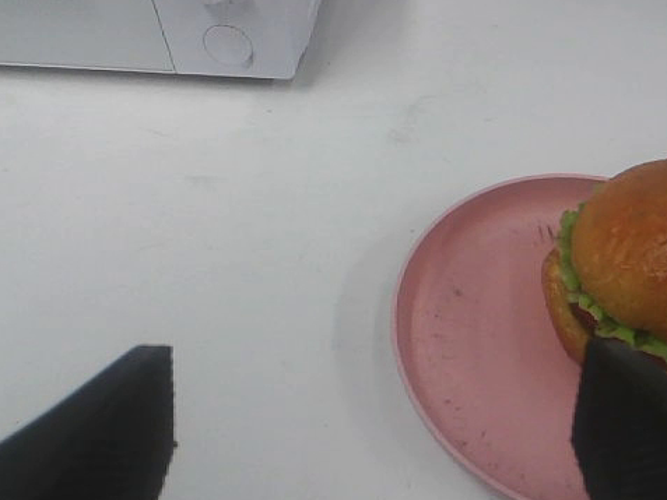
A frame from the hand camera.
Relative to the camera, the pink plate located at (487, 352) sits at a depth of 38.4 cm.
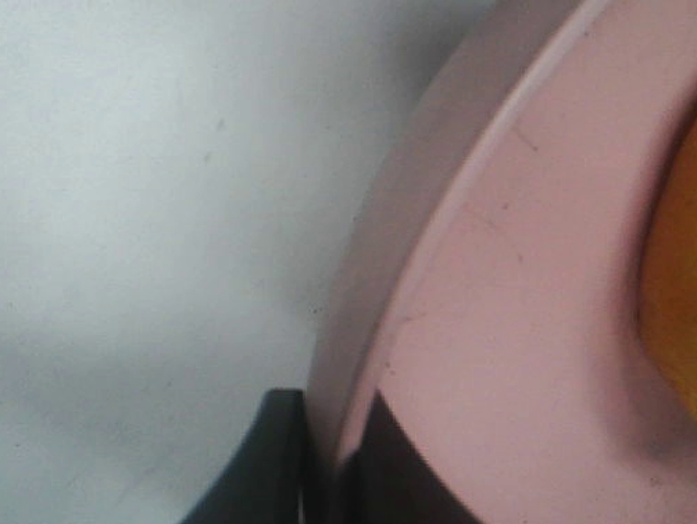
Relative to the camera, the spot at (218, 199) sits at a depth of 20.1 cm.
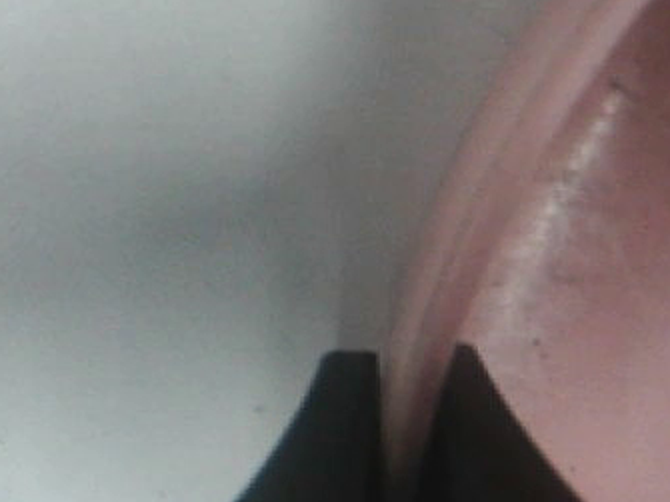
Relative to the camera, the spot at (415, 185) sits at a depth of 12.3 cm.
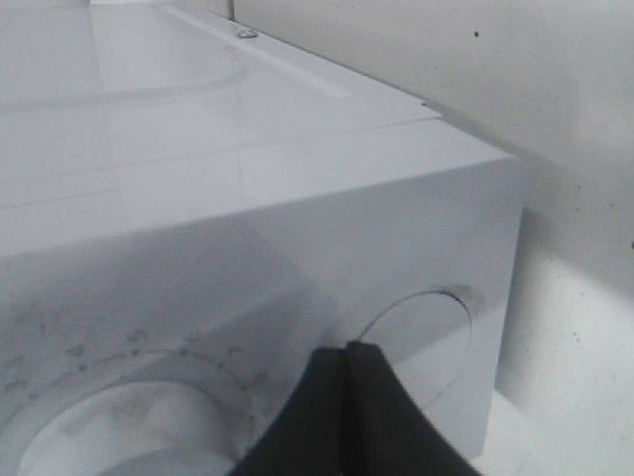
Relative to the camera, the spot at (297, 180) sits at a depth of 11.3 cm.
